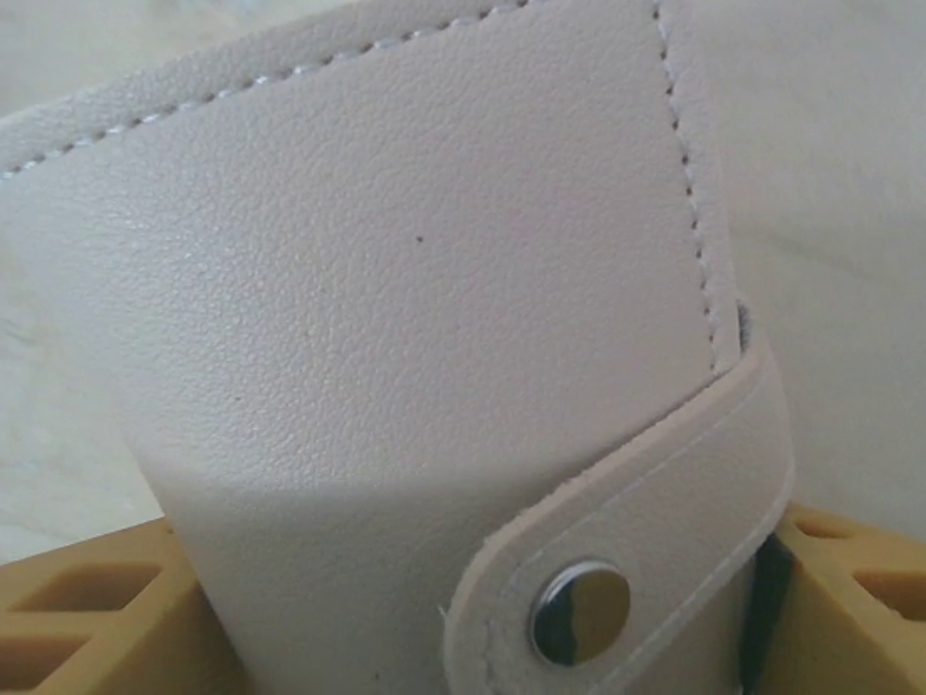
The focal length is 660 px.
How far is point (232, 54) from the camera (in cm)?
5.2
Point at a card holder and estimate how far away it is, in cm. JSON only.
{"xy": [408, 259], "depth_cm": 5.6}
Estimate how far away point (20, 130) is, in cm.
5.1
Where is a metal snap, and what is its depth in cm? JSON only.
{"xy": [579, 611], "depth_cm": 5.8}
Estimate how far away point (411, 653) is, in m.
0.061
